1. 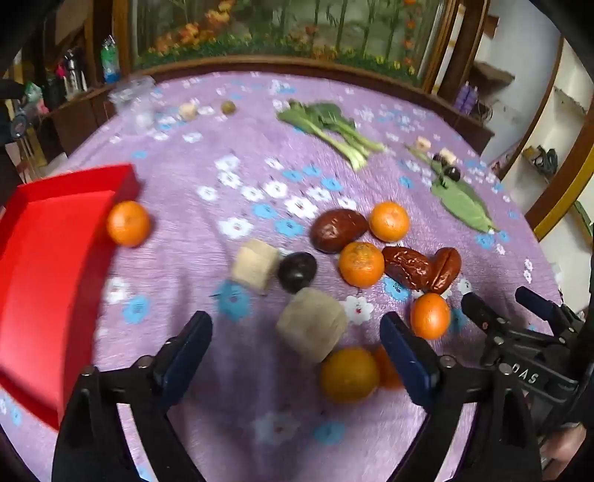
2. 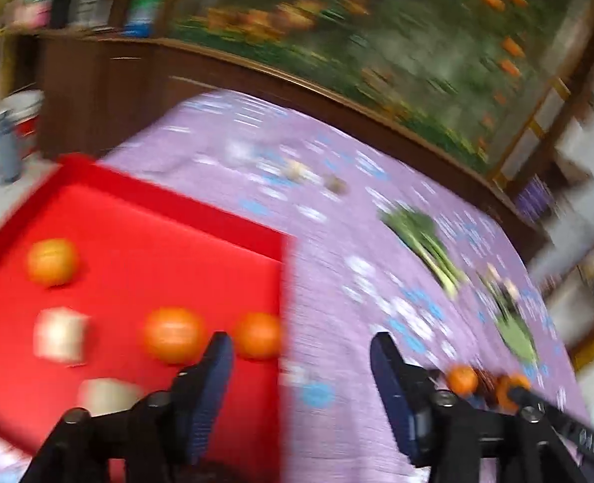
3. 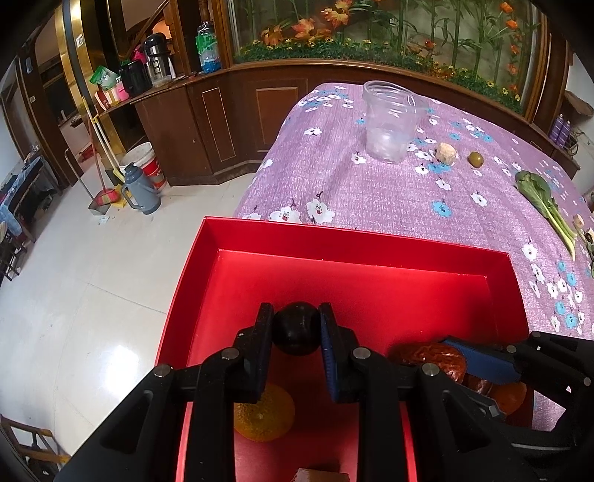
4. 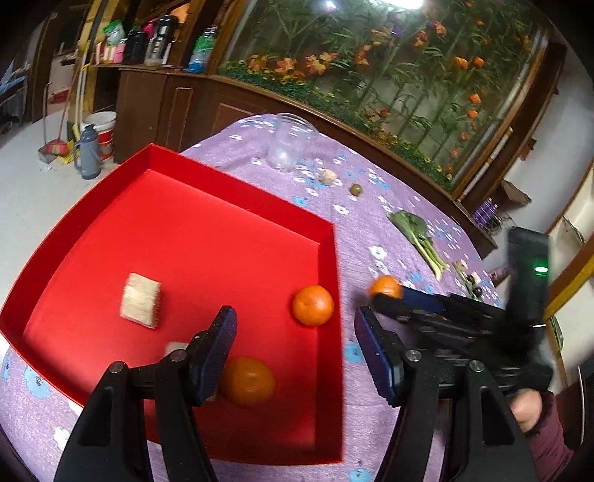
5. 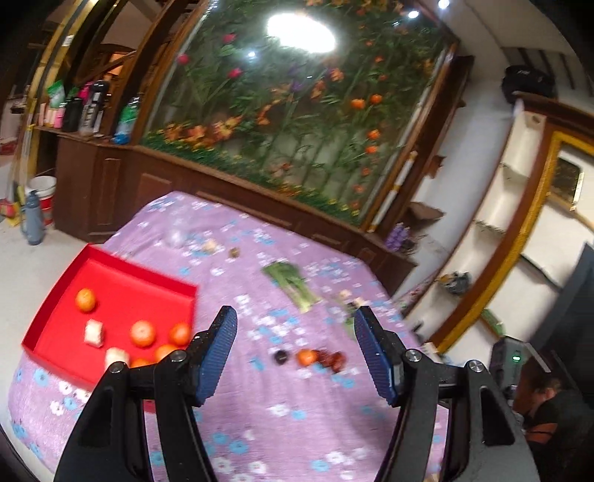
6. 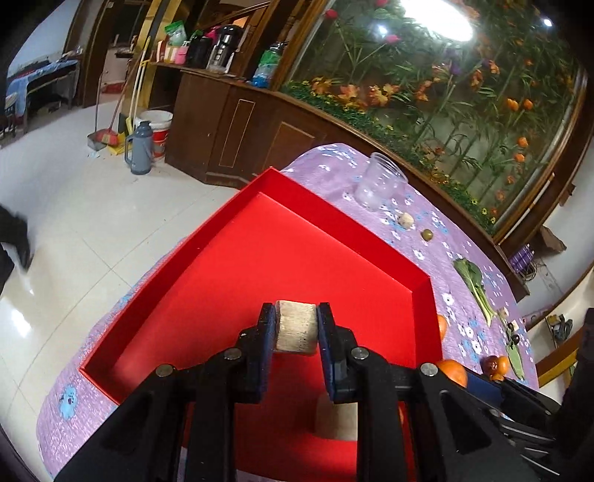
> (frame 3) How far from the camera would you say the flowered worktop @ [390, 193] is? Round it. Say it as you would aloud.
twenty-one centimetres
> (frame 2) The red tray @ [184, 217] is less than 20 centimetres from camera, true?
no
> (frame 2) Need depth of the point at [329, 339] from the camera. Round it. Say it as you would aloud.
twenty-six centimetres
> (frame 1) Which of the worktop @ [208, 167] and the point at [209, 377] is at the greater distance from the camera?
the worktop @ [208, 167]
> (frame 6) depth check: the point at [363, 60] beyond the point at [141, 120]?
no
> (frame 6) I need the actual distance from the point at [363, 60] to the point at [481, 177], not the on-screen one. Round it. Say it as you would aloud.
one hundred four centimetres
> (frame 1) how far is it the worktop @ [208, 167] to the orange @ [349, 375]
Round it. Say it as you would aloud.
twenty-three centimetres
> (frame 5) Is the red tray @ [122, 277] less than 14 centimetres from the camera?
no
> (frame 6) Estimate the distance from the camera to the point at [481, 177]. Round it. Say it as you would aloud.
one hundred eight centimetres
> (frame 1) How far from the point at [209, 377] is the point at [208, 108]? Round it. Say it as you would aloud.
forty centimetres
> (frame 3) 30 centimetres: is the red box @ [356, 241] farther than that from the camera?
no
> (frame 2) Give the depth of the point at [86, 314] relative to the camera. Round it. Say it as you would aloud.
seventeen centimetres
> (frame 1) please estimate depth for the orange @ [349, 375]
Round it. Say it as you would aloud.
ten centimetres
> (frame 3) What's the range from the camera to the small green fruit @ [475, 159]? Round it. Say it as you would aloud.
twenty-four centimetres
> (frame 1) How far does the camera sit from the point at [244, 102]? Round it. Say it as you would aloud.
thirty-five centimetres
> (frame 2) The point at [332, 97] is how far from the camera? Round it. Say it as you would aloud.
one hundred twenty centimetres
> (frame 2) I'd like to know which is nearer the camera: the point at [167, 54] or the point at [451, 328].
the point at [451, 328]
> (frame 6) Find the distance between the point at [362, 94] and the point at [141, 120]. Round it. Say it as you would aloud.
one hundred fifty centimetres
